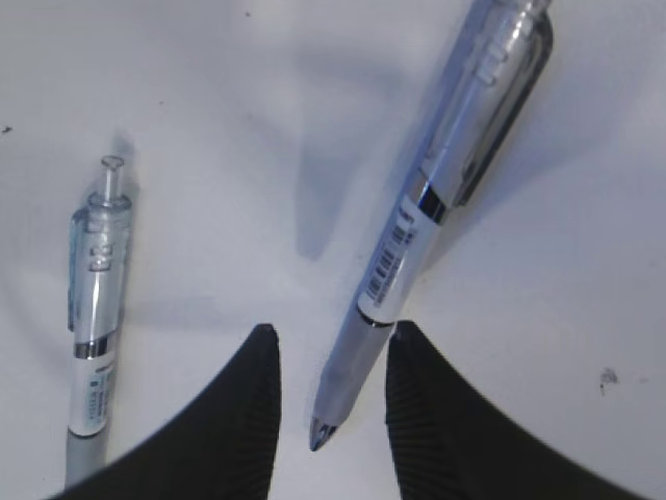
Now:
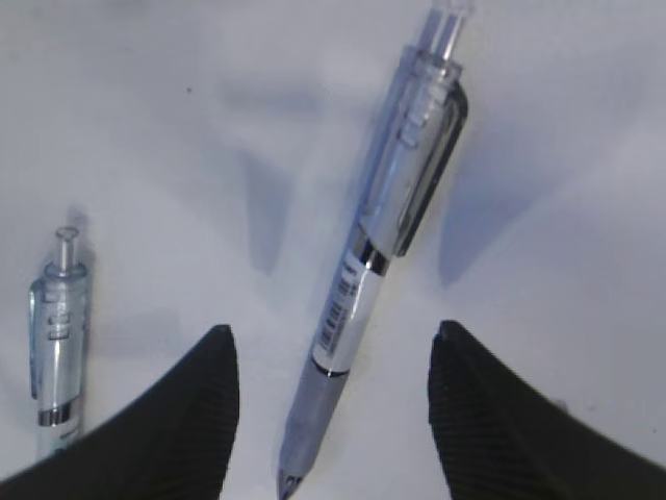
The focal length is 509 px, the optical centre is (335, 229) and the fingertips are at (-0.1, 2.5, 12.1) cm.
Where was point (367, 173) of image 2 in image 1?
[433, 113]
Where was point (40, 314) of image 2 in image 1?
[81, 244]
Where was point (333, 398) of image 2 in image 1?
[376, 348]
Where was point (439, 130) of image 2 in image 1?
[519, 68]
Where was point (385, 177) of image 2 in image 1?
[455, 117]
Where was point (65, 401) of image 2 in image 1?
[101, 335]
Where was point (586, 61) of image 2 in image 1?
out of view
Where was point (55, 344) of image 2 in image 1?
[96, 276]
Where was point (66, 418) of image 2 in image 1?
[102, 352]
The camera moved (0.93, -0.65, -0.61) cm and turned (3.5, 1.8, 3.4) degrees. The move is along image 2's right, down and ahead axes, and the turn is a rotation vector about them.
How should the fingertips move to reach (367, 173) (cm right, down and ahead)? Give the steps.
Match in image 1: (433, 113)
Lens distortion: small
Without the rotation = (433, 113) rotated by (-3.5, -1.8, -3.4) degrees = (409, 141)
Parallax in x = 409 - 367 = 42 px
Pixels from centre = 409 - 335 = 74 px
Depth = (focal length * move right - pixels from centre * move ahead) / parallax = (509 * 0.93 - 74 * (-0.61)) / 42 = (473.37 - (-45.14)) / 42 = 518.51 / 42 = 12.3 cm
Right of the camera = (x - centre x) * depth / focal length = (367 - 335) * 12.3 / 509 = 0.8 cm
Down from the camera = (y - centre y) * depth / focal length = (173 - 229) * 12.3 / 509 = -1.4 cm
From the fingertips = (right, down, depth) - fingertips = (0.8, -1.4, 12.3) - (-0.1, 2.5, 12.1) = (0.9, -3.9, 0.2) cm
Would closing now pinch that exact spot? no
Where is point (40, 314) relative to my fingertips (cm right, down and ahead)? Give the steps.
Match in image 1: (81, 244)
Lens distortion: small
Without the rotation = (81, 244) rotated by (-3.5, -1.8, -3.4) degrees = (62, 292)
Parallax in x = 62 - 40 = 22 px
Pixels from centre = 62 - 335 = -273 px
Depth = (focal length * move right - pixels from centre * move ahead) / parallax = (509 * 0.93 - (-273) * (-0.61)) / 22 = (473.37 - 166.53) / 22 = 306.84 / 22 = 13.9 cm
Right of the camera = (x - centre x) * depth / focal length = (40 - 335) * 13.9 / 509 = -8.1 cm
Down from the camera = (y - centre y) * depth / focal length = (314 - 229) * 13.9 / 509 = 2.3 cm
From the fingertips = (right, down, depth) - fingertips = (-8.1, 2.3, 13.9) - (-0.1, 2.5, 12.1) = (-8.0, -0.2, 1.8) cm
Would closing now pinch that exact spot? no
